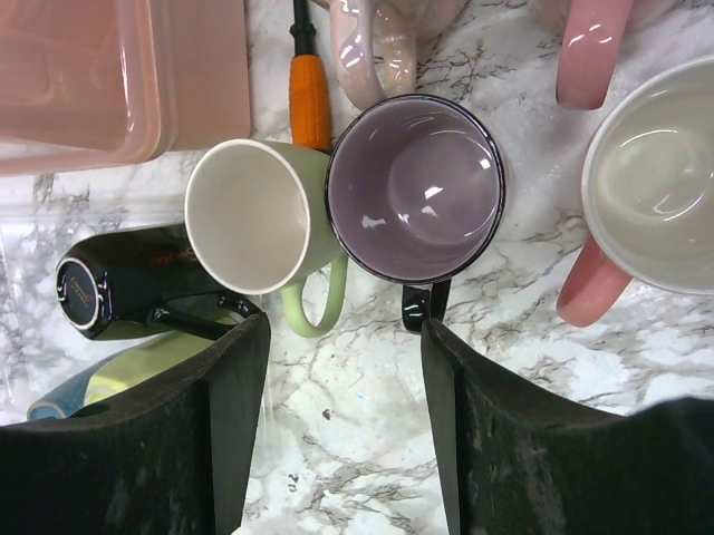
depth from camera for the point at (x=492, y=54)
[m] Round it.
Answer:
about 0.26 meters
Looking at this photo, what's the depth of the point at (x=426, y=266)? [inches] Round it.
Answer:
about 9 inches
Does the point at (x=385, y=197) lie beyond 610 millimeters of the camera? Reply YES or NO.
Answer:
NO
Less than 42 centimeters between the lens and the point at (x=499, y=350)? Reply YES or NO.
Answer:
YES
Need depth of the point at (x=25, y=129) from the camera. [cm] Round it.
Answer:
about 19 centimeters
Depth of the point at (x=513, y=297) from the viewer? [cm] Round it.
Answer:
about 28 centimeters
